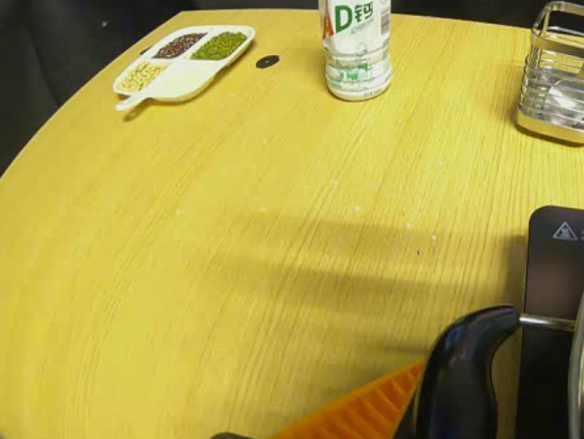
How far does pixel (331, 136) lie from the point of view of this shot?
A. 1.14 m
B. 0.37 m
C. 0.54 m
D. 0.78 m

B

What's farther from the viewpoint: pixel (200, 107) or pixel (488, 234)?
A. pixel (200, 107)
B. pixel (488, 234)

A

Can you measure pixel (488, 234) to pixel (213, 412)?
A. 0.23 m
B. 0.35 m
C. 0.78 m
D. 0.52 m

A

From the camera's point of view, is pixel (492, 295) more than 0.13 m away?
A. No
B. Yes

B

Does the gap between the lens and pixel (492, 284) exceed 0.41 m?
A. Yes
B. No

B

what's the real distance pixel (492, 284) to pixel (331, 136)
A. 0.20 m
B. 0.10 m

A

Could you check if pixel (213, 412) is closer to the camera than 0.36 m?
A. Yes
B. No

A

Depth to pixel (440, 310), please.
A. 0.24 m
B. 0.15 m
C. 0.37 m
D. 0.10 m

A

